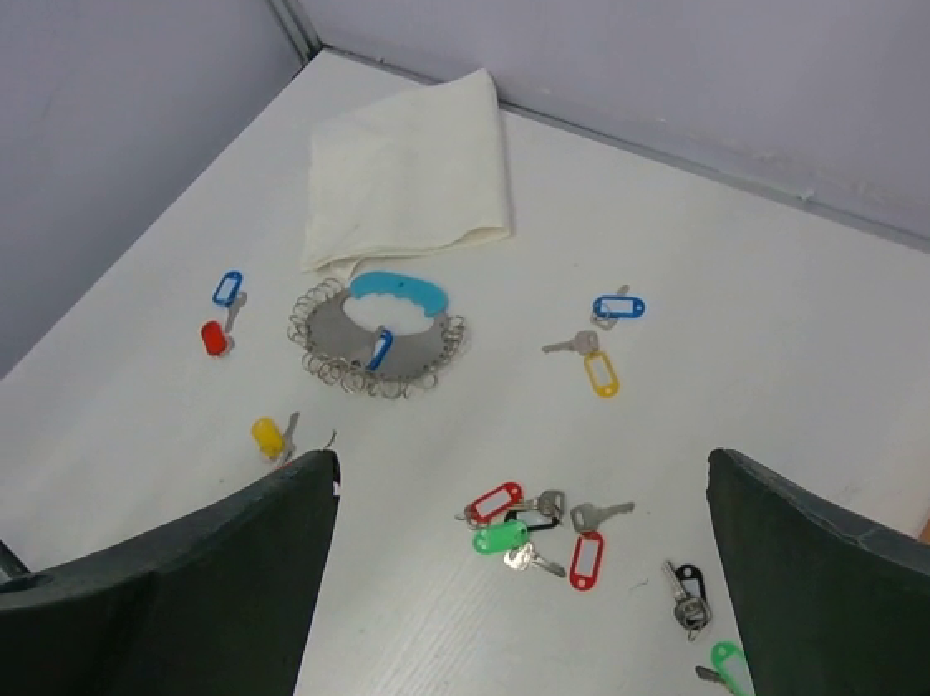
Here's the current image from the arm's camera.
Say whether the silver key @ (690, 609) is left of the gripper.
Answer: No.
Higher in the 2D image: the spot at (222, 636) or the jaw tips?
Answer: The jaw tips are higher in the 2D image.
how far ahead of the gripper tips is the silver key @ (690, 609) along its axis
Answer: Approx. 9.8 cm.
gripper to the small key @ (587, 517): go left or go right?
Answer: Looks like right.
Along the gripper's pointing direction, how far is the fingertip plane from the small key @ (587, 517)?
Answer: 17.5 cm along the approach axis.
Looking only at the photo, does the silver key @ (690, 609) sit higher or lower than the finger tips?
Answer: The silver key @ (690, 609) is lower in the photo.
